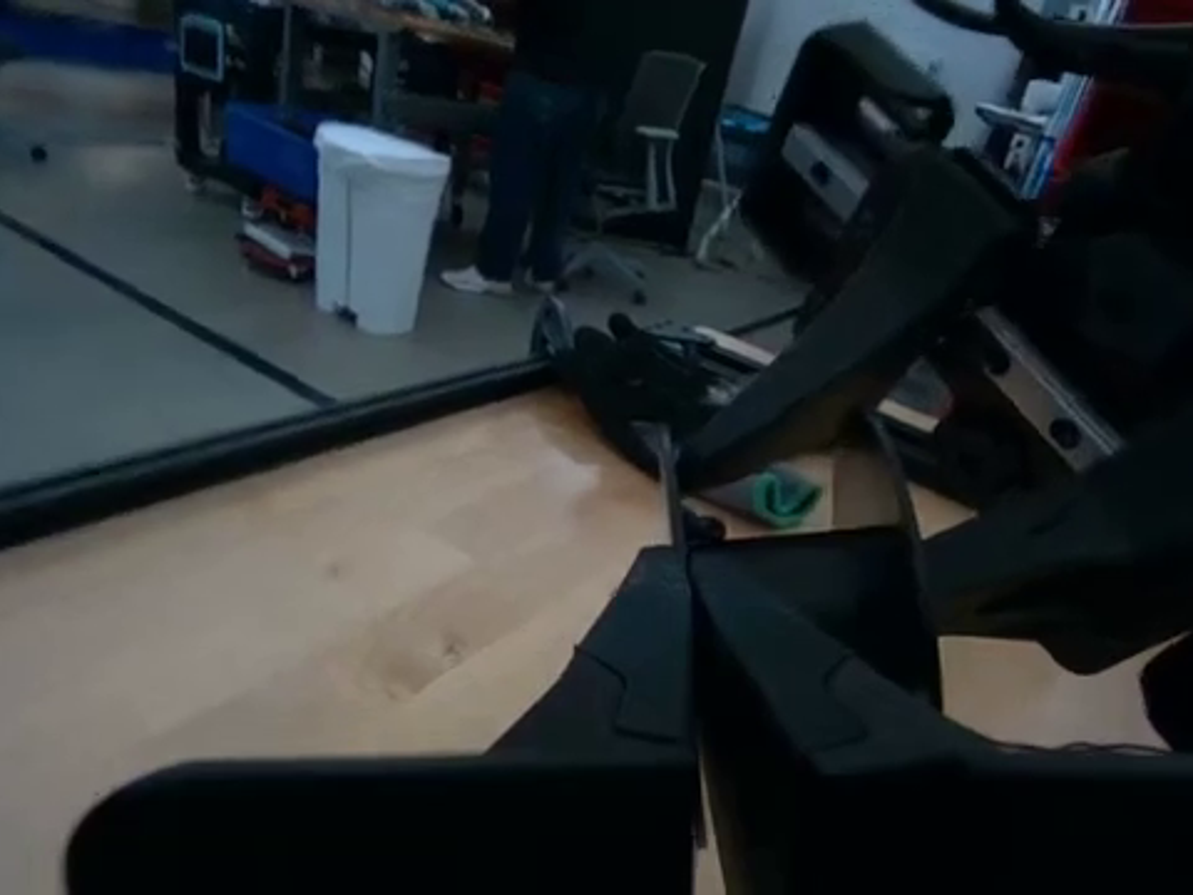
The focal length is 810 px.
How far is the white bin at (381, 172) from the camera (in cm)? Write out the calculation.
Real size ≈ 57.4 cm
Edges: (346, 309), (386, 134)
Size in the image = √((386 − 346)² + (309 − 134)²) = 180 px
Distance from the camera = focal length × real size / size in the image = 810 × 57.4 / 180 = 258.3 cm
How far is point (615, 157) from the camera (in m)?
3.45
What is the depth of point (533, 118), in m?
3.01
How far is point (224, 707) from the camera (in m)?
0.28
